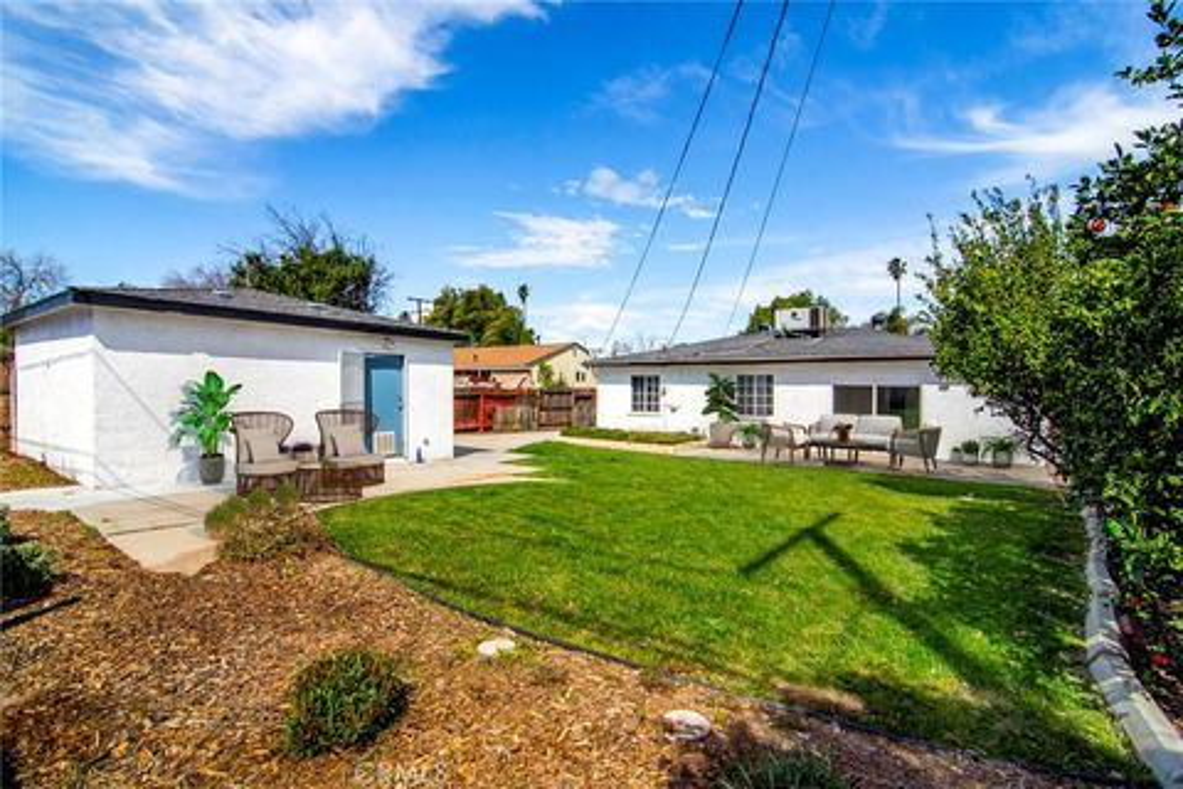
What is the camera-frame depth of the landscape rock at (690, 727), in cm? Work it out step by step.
Edge pixels: (662, 723), (711, 723)
True size across the view ≈ 23.0 cm
Apparent size = 711 − 662 = 49 px
Focal length ≈ 580 px
Distance = focal length × true size ÷ apparent size = 580 × 23.0 ÷ 49 = 272.2 cm
